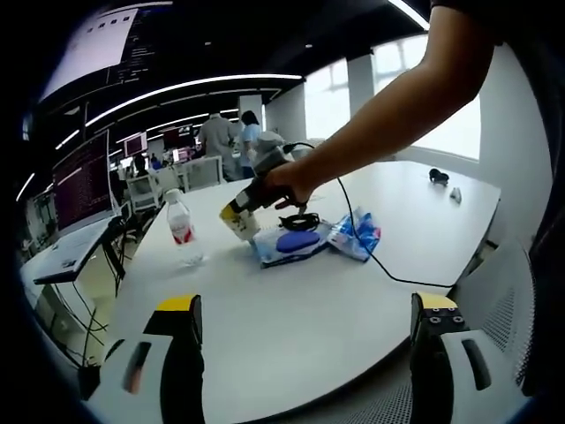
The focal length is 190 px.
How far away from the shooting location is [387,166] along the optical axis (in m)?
1.399

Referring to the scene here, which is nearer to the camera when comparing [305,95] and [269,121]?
[305,95]

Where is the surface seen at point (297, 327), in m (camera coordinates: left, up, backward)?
(0.005, -0.159, -0.241)

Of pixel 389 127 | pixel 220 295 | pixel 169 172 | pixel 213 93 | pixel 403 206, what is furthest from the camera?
pixel 213 93

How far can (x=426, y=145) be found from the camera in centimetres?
202.4

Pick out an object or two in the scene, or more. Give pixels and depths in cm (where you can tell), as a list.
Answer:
- black cable (370,251)
- bottle (183,226): 33.8 cm

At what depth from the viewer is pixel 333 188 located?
0.853 m

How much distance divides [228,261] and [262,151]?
251 millimetres

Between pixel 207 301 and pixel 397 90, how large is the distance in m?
0.462

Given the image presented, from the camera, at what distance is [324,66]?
3.214 metres

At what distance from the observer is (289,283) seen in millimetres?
329

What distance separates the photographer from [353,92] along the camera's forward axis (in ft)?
9.179

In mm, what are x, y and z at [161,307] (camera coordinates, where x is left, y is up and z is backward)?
(78, -50, -75)

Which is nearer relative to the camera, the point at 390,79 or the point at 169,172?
the point at 390,79

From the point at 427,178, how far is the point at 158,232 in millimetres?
1488

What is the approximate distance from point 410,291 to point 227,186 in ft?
3.431

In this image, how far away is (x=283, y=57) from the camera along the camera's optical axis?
3005mm

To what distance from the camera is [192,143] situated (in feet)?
9.129
